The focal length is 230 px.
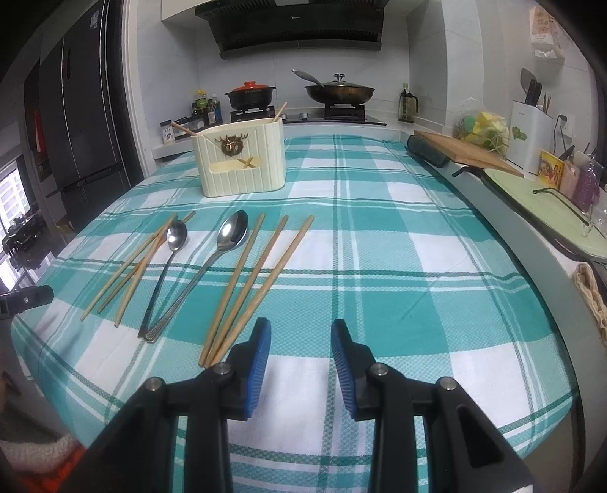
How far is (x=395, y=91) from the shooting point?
3.269 feet

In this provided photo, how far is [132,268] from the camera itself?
0.264 metres

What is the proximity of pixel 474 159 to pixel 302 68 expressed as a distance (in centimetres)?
114.4

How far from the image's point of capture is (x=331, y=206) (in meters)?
0.349

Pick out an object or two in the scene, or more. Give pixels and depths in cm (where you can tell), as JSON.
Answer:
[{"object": "red-lidded pot", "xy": [250, 95], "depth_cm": 84.5}, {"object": "cream utensil holder", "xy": [241, 159], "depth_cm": 36.7}, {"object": "wooden cutting board", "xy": [463, 156], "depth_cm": 35.1}, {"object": "wok", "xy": [340, 91], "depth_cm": 76.4}, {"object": "green tray", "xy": [550, 197]}]

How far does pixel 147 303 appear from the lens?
21.3cm

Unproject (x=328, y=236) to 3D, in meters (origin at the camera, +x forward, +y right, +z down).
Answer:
(0.289, 0.037, -0.033)

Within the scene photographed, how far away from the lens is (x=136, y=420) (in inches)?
1.69

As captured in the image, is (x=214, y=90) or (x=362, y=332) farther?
(x=214, y=90)

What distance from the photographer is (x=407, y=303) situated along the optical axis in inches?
7.82

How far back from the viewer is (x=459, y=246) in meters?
0.256

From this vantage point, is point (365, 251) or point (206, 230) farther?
point (206, 230)

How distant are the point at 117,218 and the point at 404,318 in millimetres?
564

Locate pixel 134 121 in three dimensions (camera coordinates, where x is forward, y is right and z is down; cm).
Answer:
(65.1, -68.5, -58.7)

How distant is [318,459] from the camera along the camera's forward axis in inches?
4.10

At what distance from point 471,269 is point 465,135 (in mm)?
756

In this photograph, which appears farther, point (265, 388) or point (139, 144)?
point (139, 144)

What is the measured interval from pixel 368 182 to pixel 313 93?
2.358ft
